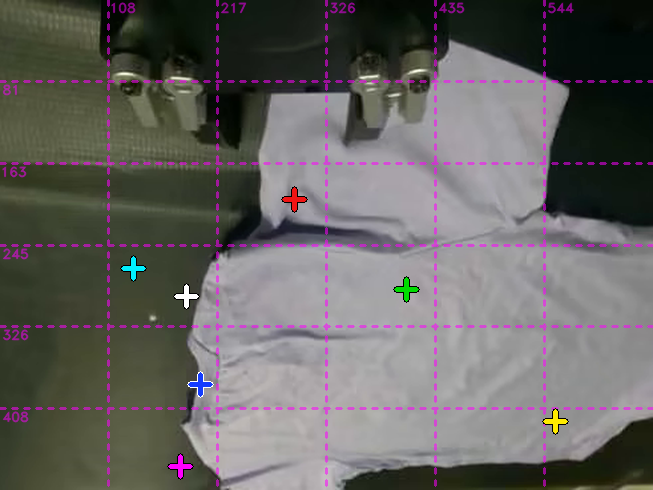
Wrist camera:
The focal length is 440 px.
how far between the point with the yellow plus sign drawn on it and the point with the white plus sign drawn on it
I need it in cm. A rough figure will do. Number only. 43
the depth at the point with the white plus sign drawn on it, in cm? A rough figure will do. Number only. 30
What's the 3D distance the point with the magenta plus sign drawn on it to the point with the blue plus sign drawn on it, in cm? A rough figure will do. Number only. 14
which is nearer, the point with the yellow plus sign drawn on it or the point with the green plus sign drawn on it point with the green plus sign drawn on it
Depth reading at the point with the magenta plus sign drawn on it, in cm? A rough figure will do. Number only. 43
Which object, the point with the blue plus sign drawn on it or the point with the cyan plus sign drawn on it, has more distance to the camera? point with the blue plus sign drawn on it
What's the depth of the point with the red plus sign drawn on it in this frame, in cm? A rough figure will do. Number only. 26
